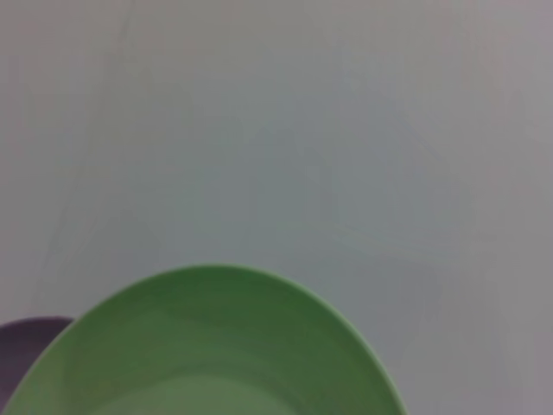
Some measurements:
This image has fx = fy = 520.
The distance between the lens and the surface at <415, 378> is 51.8 centimeters.
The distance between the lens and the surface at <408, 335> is 53.1 centimeters.
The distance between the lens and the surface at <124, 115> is 67.0 centimeters.
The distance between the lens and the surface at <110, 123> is 67.0 centimeters.
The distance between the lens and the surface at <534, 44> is 60.1 centimeters.
